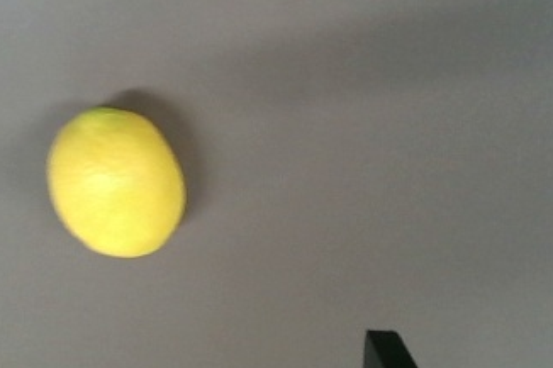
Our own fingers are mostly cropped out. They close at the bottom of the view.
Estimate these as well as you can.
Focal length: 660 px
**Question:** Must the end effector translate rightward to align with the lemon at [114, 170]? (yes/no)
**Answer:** no

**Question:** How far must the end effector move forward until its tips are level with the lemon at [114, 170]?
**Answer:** Looks like 17.2 cm.

